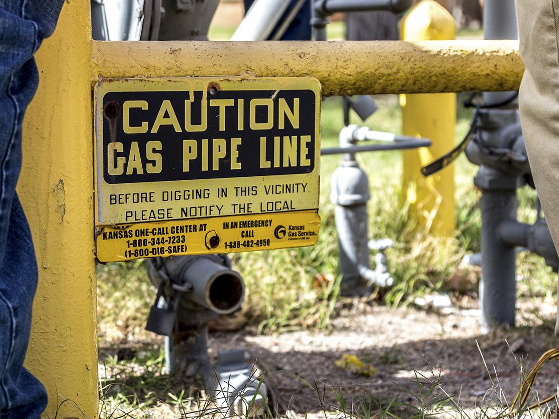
How much distance lies between the caution sign at (206, 166) and the metal pipe at (327, 65), point to point? Reply in plain English. Answer: ~0.28 meters
Compared with pixel (192, 349), is pixel (545, 162) farther from the camera? Yes or no? Answer: No.
how far away is the caution sign at (206, 166) from the camera in this shot
Reply in plain English. Answer: 2.32 meters from the camera.
At what distance from the camera does the metal pipe at (327, 65) appear? Reply in plain English. Answer: Approximately 2.43 meters.
From the camera, how far is pixel (108, 134)? Reply in plain English. Answer: Estimated at 2.24 meters.
